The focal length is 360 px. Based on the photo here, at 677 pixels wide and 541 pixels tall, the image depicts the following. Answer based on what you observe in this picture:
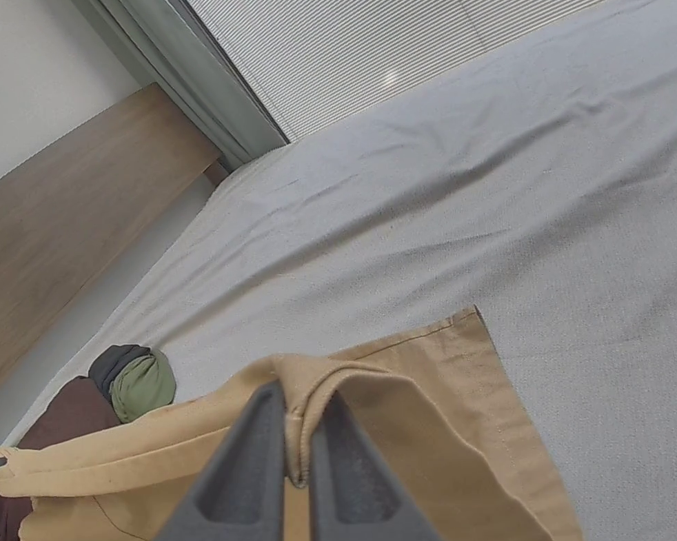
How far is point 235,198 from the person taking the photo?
1013 mm

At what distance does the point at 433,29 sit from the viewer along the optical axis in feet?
2.864

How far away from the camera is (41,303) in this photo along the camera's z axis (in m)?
0.758

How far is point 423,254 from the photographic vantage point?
15.33 inches

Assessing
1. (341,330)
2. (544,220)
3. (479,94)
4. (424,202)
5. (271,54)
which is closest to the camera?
(544,220)

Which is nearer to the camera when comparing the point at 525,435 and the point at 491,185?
the point at 525,435

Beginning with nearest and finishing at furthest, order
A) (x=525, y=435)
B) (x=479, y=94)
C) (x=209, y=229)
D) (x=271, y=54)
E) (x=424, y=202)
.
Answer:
(x=525, y=435), (x=424, y=202), (x=479, y=94), (x=209, y=229), (x=271, y=54)

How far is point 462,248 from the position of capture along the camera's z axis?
0.361 m

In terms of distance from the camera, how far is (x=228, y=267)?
663 millimetres

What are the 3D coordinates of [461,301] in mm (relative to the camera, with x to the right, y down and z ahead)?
(109, 29, 317)

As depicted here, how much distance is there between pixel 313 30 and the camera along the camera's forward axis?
959 millimetres

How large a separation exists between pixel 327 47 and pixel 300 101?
22.4 cm

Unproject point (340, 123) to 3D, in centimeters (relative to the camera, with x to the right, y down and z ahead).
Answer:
(1.3, -43.2, 100.2)

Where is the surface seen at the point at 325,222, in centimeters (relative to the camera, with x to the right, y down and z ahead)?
(-2.0, -7.6, 57.4)

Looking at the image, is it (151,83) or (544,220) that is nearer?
(544,220)

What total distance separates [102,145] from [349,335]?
1.054 meters

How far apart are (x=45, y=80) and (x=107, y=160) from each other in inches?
15.07

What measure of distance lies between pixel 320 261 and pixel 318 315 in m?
0.102

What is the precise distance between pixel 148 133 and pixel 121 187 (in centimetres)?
24.0

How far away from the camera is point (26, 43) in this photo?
769mm

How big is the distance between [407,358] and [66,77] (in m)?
1.360

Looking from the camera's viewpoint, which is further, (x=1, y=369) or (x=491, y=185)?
(x=1, y=369)

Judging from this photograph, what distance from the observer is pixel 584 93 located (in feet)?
1.342
